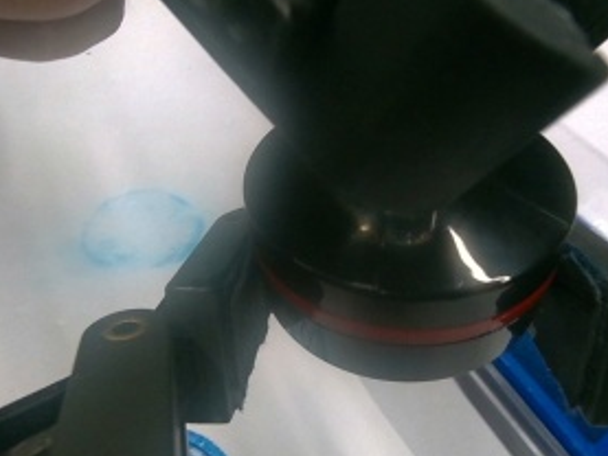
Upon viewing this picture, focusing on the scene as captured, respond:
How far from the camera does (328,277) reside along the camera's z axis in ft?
0.23

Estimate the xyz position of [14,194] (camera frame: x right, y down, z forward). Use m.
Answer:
(-0.124, -0.015, 0.219)

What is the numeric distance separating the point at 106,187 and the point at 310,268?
0.585 ft

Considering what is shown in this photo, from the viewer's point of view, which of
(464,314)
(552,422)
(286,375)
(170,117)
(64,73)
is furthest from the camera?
(64,73)

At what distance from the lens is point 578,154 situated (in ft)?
0.84

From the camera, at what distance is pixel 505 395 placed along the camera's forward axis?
0.15 meters

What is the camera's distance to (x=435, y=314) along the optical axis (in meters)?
0.07

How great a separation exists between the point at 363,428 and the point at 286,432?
2.5 centimetres

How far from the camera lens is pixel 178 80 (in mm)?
284

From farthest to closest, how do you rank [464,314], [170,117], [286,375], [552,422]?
1. [170,117]
2. [286,375]
3. [552,422]
4. [464,314]

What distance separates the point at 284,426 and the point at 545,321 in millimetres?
98

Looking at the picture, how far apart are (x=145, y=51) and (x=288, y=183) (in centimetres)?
26.1

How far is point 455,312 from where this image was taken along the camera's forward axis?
0.224 ft

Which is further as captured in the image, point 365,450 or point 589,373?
point 365,450

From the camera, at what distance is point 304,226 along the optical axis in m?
0.08

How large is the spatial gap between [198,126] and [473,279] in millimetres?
213

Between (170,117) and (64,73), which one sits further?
(64,73)

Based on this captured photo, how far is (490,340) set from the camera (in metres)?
0.08

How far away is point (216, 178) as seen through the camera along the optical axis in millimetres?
230

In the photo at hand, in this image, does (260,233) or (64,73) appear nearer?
(260,233)

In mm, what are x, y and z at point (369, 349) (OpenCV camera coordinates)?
(11, 20, 77)

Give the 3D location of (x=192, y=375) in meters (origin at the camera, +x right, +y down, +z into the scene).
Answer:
(-0.016, 0.022, 0.073)
